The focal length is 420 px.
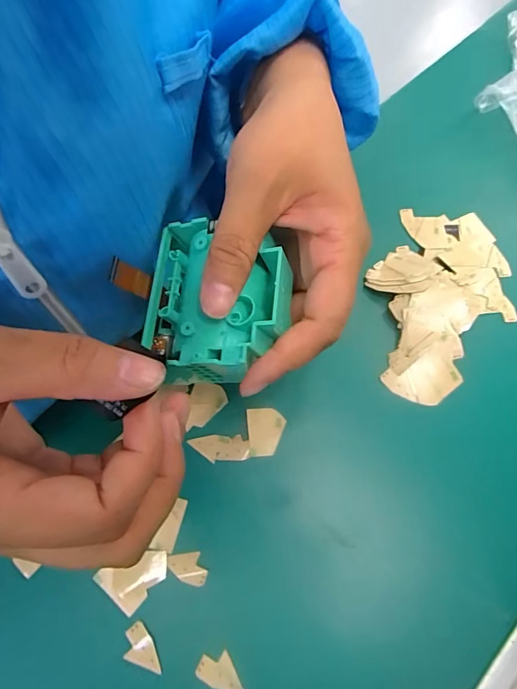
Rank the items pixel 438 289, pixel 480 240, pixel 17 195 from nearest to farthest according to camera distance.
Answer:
pixel 17 195 → pixel 438 289 → pixel 480 240

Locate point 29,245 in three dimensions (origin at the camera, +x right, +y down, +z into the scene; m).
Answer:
(-0.088, -0.038, 0.163)

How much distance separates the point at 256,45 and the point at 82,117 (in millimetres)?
95

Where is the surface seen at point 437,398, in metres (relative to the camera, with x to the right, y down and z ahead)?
(0.116, 0.035, 0.271)

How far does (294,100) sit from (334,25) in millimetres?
53

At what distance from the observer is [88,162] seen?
0.552 ft

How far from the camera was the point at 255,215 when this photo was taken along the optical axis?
6.91 inches

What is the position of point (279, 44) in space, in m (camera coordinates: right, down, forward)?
(0.010, -0.143, 0.202)

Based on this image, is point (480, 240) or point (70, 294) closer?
point (70, 294)

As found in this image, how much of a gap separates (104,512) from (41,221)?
0.112 m

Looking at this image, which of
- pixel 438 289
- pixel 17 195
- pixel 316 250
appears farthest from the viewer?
pixel 438 289

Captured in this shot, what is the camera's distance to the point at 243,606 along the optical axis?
0.356 metres

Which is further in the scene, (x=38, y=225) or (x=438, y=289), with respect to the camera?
(x=438, y=289)

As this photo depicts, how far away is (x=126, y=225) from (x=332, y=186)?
9.2 centimetres

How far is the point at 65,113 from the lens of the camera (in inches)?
6.32

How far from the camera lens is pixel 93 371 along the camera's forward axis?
0.442ft

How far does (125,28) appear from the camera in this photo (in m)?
0.164

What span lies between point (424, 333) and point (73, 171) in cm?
22.0

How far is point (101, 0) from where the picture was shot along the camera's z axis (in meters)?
0.153

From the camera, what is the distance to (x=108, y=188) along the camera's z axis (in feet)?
0.574

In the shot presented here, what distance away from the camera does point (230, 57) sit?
20.7 cm

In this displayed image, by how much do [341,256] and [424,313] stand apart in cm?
12.3
